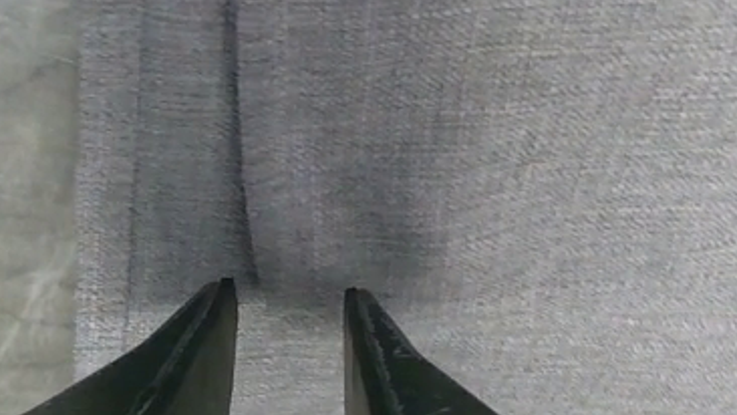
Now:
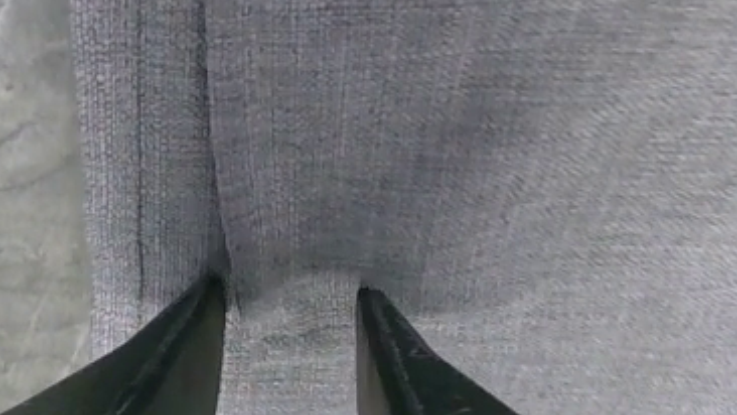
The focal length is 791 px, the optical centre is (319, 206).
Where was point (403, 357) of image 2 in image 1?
on the gripper
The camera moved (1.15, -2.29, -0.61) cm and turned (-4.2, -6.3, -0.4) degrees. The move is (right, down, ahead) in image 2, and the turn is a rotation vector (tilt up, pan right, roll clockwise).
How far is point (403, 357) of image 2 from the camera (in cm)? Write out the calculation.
Same point in image 1: it moves with the camera, so can't triangulate
Depth by eye ≈ 10.3 cm
